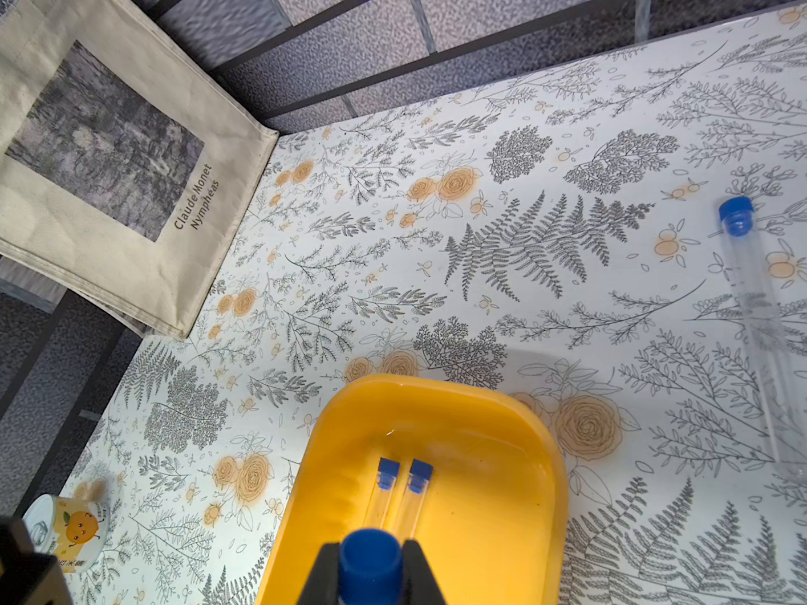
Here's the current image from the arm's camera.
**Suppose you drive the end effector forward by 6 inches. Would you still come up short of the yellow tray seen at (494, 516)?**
no

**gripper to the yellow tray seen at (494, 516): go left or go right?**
The yellow tray seen at (494, 516)? right.

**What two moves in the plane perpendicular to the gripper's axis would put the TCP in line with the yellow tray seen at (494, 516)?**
It's 3.2 inches right and 4.5 inches down in the gripper's frame.

